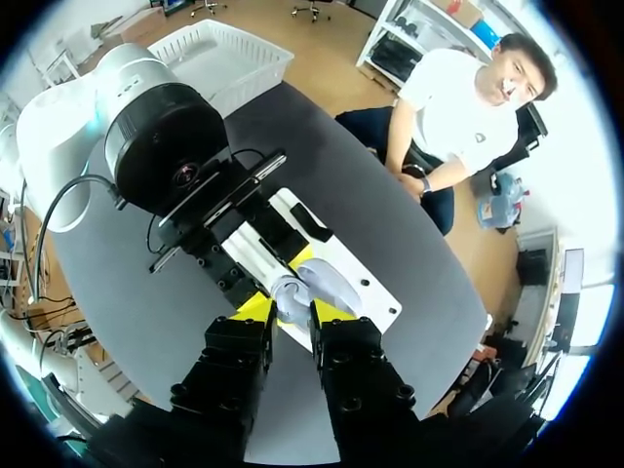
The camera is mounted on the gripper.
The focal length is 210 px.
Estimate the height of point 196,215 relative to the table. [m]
0.181

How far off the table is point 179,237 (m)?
0.184

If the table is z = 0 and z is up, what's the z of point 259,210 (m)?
0.175

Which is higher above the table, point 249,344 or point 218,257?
point 249,344

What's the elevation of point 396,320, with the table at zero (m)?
0.000

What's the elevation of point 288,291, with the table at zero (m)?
0.192

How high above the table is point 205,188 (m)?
0.180

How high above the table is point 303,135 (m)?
0.000

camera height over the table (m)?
0.311

